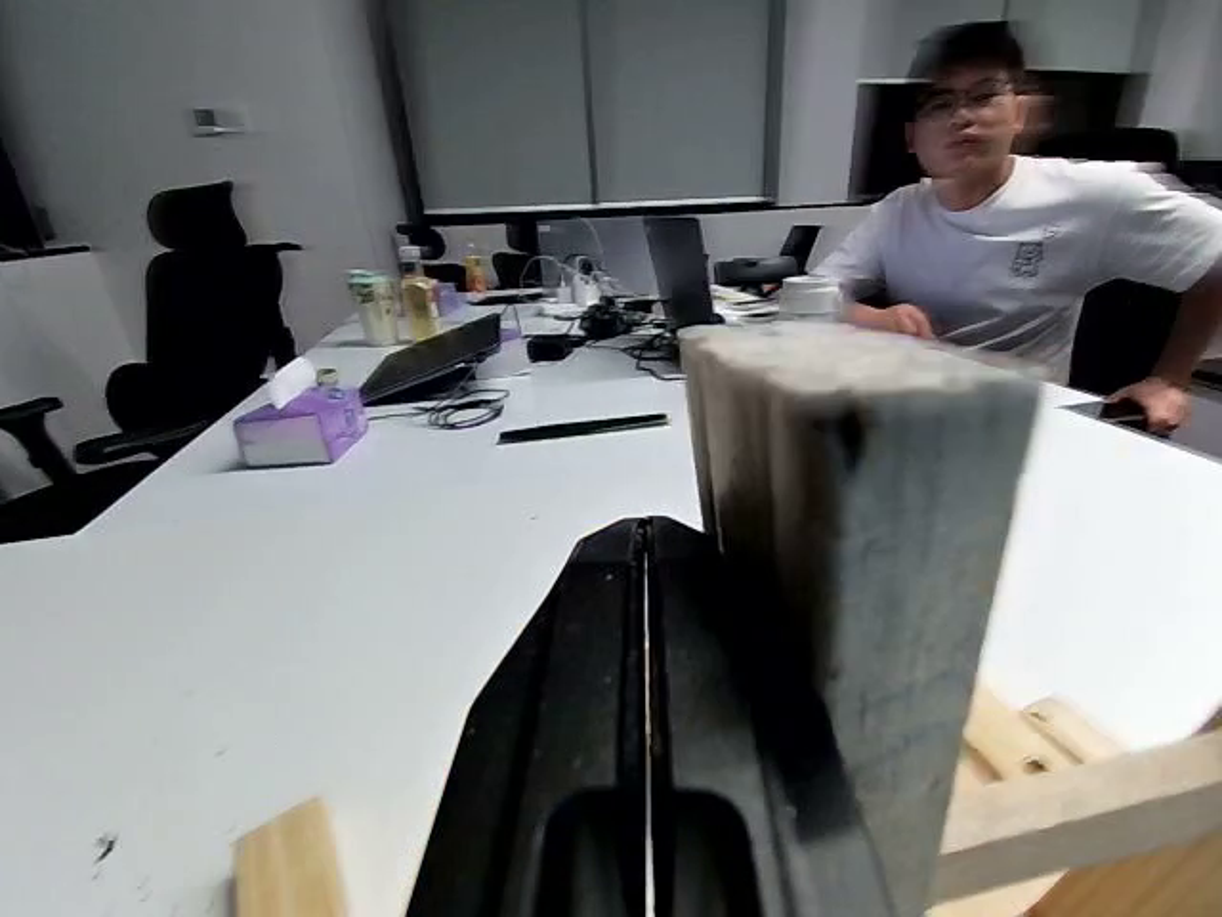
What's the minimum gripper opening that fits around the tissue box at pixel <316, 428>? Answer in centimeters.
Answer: 6.8
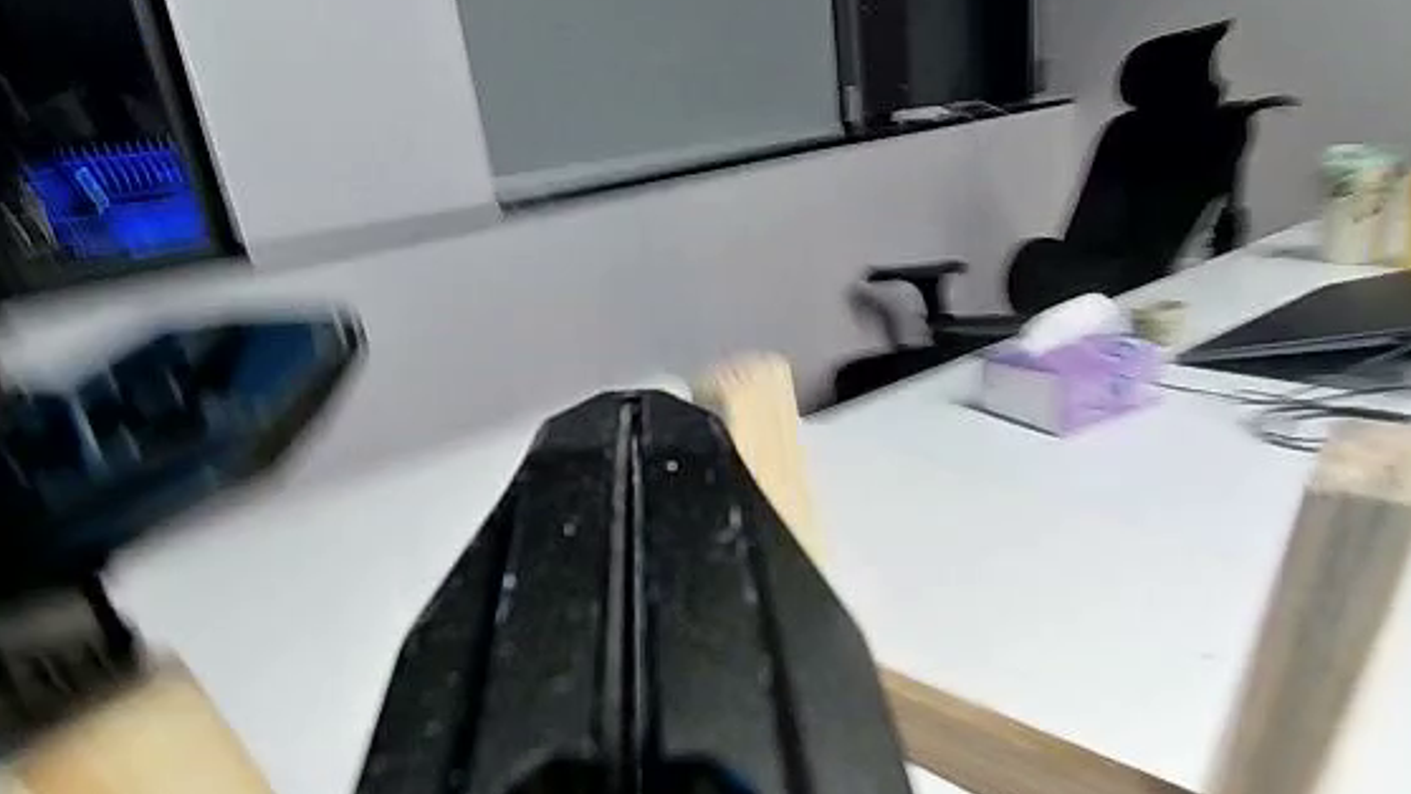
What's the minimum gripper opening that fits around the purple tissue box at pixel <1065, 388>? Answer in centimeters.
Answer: 7.4
